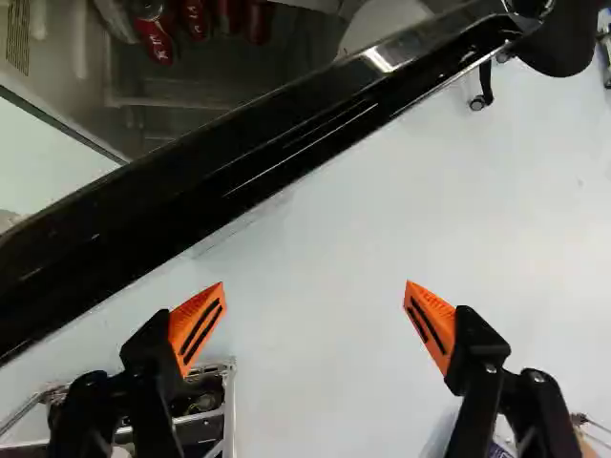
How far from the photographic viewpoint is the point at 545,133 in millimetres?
1413

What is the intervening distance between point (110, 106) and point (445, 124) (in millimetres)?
1339

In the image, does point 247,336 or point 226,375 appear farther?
point 247,336

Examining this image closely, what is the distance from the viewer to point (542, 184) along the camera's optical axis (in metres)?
1.38

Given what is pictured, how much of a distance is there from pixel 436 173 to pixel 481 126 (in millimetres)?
425

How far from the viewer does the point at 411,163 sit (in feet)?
3.63

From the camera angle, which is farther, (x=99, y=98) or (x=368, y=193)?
(x=368, y=193)

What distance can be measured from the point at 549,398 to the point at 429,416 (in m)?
1.46

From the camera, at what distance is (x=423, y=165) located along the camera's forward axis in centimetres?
112.9

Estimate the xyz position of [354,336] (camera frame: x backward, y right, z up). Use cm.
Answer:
(-102.1, 18.1, -44.5)

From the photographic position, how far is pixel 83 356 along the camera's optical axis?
27.62 inches

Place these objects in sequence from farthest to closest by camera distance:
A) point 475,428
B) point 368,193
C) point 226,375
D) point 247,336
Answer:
1. point 368,193
2. point 247,336
3. point 226,375
4. point 475,428

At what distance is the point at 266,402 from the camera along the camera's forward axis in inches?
34.92

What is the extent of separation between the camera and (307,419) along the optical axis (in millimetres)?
941

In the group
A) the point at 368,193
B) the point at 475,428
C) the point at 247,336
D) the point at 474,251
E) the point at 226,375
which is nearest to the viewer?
the point at 475,428

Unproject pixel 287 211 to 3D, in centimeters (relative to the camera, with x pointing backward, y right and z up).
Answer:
(-91.4, -10.6, 10.4)

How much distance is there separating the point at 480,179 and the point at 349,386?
4.160 feet

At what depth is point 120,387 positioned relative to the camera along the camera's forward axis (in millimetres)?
100

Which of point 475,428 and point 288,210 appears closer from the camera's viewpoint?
point 475,428

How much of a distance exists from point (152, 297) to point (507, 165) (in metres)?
1.86

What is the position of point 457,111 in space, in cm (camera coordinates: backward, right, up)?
(-119.3, 75.7, 66.5)

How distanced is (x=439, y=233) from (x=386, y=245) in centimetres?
32.8

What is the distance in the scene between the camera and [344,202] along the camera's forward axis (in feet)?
3.27
